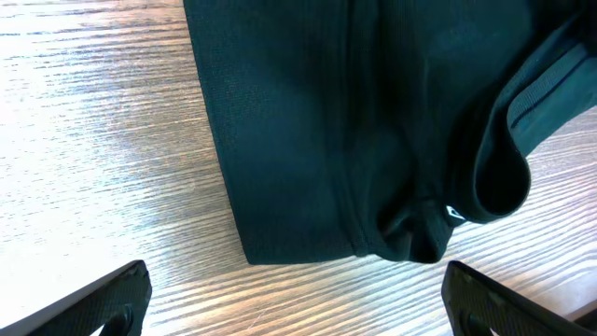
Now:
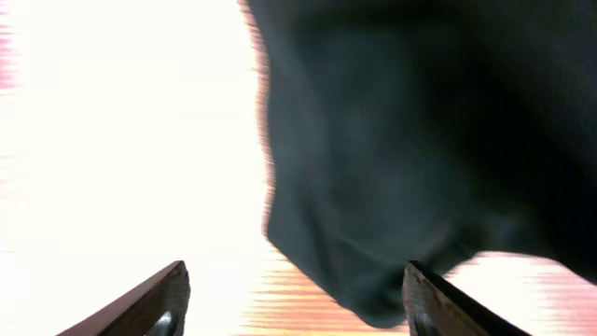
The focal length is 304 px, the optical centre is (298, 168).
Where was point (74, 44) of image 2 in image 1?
out of view
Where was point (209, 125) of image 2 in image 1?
[74, 163]
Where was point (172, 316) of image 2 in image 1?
on the gripper
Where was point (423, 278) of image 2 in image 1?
on the gripper
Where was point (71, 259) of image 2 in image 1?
out of view
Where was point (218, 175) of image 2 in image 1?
[100, 225]
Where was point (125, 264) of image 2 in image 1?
out of view
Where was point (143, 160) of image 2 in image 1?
out of view
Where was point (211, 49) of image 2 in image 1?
[59, 62]
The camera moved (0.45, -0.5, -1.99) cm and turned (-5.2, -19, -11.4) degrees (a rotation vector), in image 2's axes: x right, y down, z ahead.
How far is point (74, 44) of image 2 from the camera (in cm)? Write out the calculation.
Same point in image 1: out of view, so can't triangulate
Depth ≈ 15.1 cm
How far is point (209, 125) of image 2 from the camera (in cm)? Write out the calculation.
Same point in image 1: (74, 163)
Lens distortion: small
Without the rotation = (74, 163) rotated by (5.2, 19, 11.4) degrees = (208, 109)
Shift in y = 109 − 125 = -16 px
Pixels from centre = 109 − 168 = -59 px
Depth = (focal length × move down − pixels from centre × move ahead) ÷ shift = (304 × (-0.5) − (-59) × (-1.99)) ÷ (-16) = (-152 − 117.41) ÷ (-16) = -269.41 ÷ (-16) = 16.8 cm
